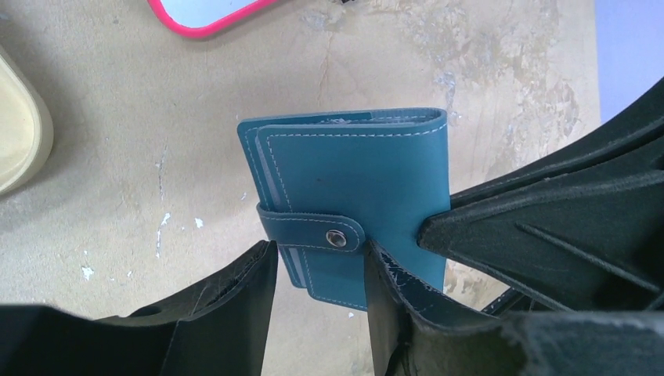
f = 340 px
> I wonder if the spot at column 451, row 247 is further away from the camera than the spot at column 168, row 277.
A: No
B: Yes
A: No
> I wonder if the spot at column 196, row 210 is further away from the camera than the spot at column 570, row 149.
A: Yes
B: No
A: Yes
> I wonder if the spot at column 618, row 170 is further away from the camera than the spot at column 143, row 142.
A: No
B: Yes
A: No
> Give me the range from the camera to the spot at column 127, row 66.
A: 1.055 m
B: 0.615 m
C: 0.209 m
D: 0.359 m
C: 0.209 m
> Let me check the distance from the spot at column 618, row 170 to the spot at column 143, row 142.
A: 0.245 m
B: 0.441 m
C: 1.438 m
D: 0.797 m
A: 0.245 m
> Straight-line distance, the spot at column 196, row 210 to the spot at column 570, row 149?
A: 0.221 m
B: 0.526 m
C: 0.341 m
A: 0.221 m
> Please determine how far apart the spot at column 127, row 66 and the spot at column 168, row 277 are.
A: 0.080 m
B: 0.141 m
B: 0.141 m
